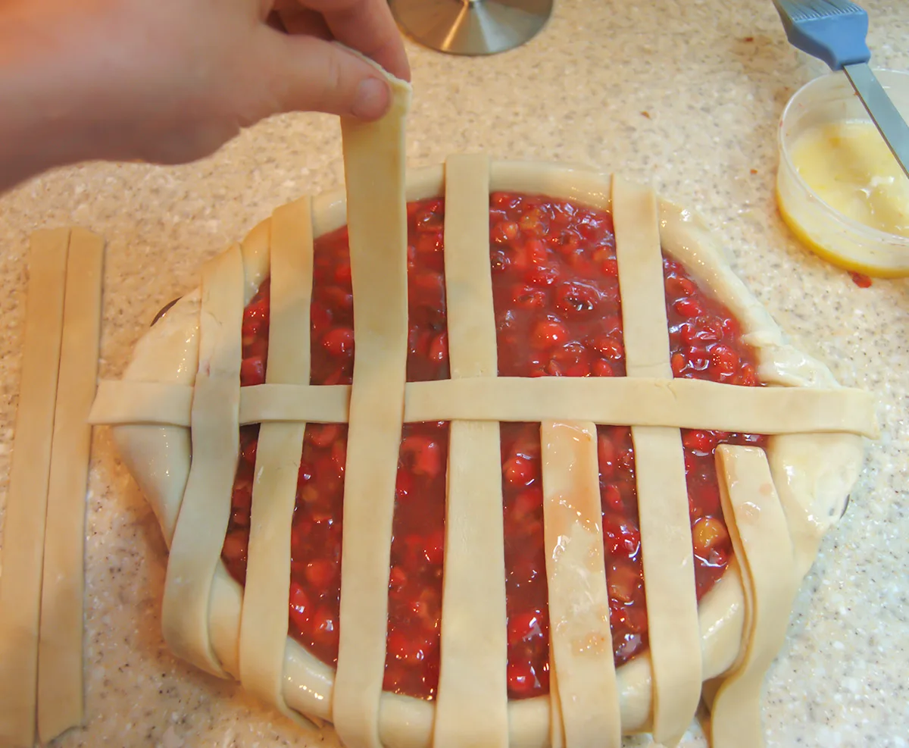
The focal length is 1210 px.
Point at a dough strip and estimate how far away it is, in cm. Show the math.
Pixel: (658, 472)
Edge pixels: (631, 186), (681, 736)
Size in the image = sqrt((681 - 631)^2 + (736 - 186)^2) = 552 px
True size: about 19.1 cm
Depth = focal length * true size / size in the image = 1210 * 19.1 / 552 = 41.9 cm
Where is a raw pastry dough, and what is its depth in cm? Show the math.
Pixel: (526, 404)
Edge pixels: (95, 399), (869, 409)
Size in the image = sqrt((869 - 95)^2 + (409 - 399)^2) = 774 px
True size: about 27.7 cm
Depth = focal length * true size / size in the image = 1210 * 27.7 / 774 = 43.3 cm
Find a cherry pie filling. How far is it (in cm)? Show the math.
Pixel: (531, 342)
Edge pixels: (298, 640), (665, 258)
Size in the image = sqrt((665 - 298)^2 + (640 - 258)^2) = 530 px
True size: about 19.1 cm
Depth = focal length * true size / size in the image = 1210 * 19.1 / 530 = 43.6 cm
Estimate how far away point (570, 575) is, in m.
0.408
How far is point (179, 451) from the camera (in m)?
0.433
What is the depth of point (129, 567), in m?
0.472
